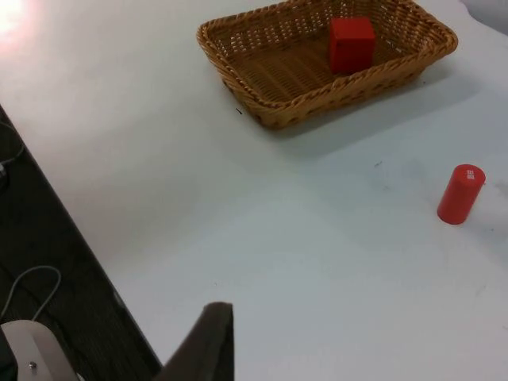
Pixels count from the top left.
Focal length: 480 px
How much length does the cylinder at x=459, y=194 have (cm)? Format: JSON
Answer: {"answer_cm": 6.4}
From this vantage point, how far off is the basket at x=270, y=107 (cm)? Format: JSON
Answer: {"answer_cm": 52.2}
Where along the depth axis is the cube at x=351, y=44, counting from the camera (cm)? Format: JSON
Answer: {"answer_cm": 59.5}
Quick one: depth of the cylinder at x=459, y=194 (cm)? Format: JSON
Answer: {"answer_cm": 45.8}
